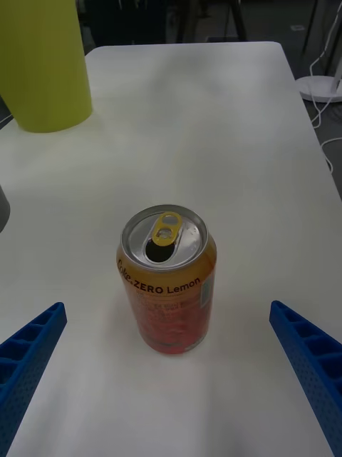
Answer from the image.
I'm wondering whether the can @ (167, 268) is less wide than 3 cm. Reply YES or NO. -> NO.
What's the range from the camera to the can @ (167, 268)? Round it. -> 16 cm.
